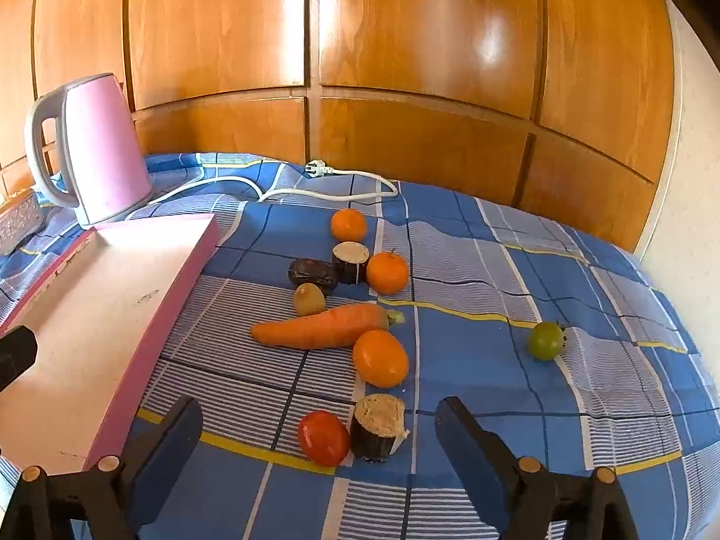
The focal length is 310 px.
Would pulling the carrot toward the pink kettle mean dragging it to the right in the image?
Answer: No
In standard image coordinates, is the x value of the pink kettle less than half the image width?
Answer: Yes
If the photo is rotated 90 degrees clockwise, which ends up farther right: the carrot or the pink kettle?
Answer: The pink kettle
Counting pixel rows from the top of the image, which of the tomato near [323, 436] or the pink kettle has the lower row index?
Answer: The pink kettle
